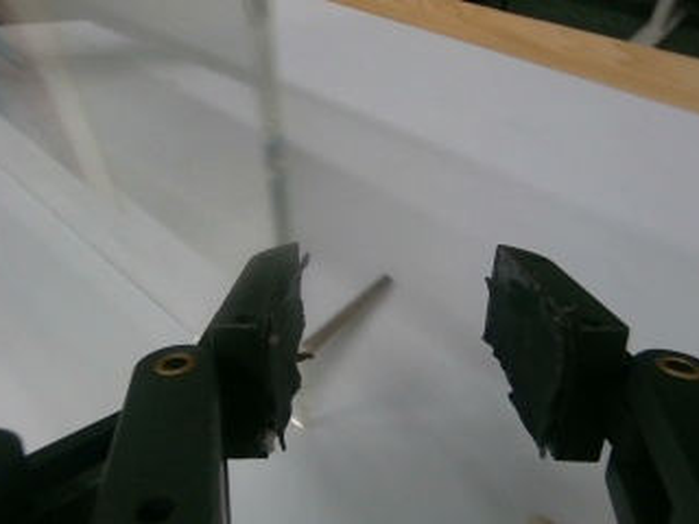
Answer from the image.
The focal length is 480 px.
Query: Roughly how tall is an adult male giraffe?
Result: About 5 to 5.5 metres
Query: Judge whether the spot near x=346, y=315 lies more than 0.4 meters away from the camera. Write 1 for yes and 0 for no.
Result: 0
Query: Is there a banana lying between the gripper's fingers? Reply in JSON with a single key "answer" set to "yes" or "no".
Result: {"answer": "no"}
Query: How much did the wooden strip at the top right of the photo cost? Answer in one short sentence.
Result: The photo can't tell me what the wooden strip cost.
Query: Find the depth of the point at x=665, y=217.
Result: 0.213 meters
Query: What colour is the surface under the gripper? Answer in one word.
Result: White
